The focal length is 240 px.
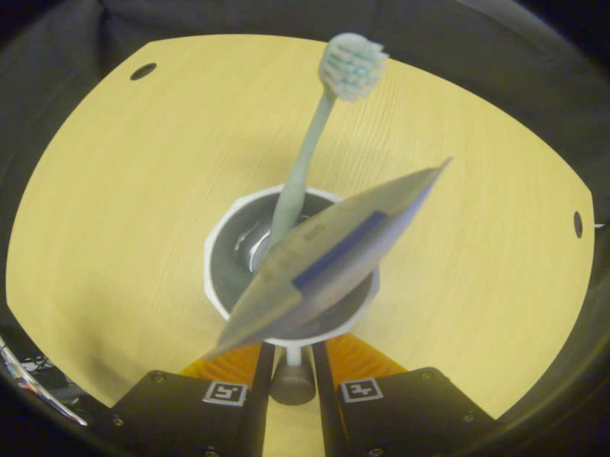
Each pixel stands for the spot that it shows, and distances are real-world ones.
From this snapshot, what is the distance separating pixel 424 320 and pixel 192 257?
0.784 feet

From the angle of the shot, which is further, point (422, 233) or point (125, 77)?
point (125, 77)

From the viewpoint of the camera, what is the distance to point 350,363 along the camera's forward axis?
8.9 cm

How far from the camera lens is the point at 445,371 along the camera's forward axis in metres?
0.191

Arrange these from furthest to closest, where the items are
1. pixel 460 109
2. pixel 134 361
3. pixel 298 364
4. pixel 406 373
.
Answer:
pixel 460 109, pixel 134 361, pixel 298 364, pixel 406 373

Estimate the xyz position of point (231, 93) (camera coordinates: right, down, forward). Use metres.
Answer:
(-0.087, -0.186, 0.238)

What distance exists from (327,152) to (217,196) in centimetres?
11.9

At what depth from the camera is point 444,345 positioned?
198mm

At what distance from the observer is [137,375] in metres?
0.180

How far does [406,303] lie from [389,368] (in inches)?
5.53

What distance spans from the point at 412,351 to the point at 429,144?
25.9 centimetres

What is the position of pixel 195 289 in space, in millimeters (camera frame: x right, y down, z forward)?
(-103, 67, 204)

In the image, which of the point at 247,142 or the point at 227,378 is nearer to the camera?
the point at 227,378

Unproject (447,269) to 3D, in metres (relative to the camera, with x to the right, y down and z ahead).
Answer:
(0.148, 0.049, 0.213)

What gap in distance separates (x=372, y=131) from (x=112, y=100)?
0.410 meters

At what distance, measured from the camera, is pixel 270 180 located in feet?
0.726

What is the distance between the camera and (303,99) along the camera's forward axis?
23.9 cm

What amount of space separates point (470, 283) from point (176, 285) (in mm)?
306

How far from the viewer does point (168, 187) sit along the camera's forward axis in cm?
21.7

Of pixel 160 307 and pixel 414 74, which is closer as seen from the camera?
pixel 160 307

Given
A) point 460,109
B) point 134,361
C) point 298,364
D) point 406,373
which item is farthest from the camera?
point 460,109

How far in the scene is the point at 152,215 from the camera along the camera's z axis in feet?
0.695

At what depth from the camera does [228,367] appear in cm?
8.6
